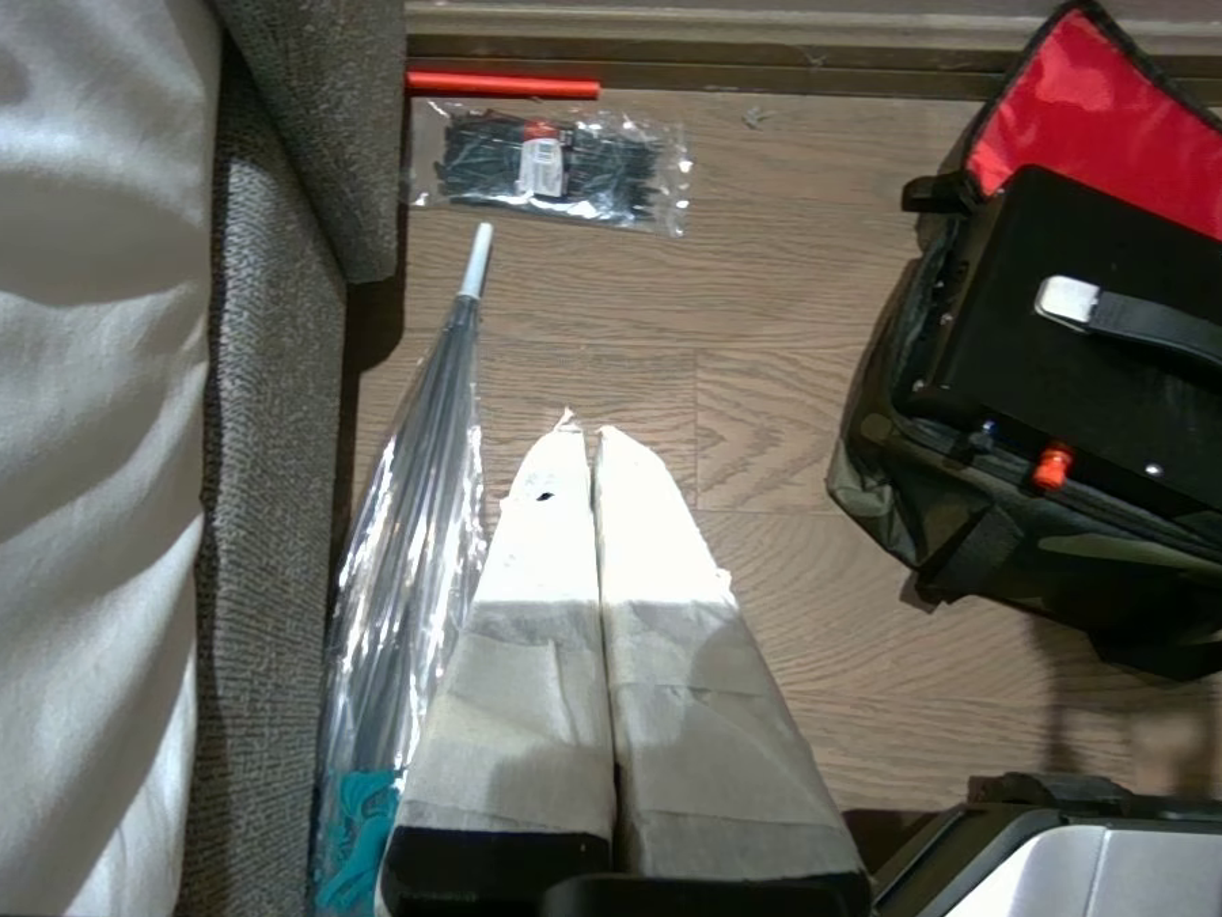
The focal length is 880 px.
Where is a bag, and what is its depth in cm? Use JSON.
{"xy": [1004, 542], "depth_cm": 56.6}
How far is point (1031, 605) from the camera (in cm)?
64.9
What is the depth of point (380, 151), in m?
0.529
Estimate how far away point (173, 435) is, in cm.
31.0
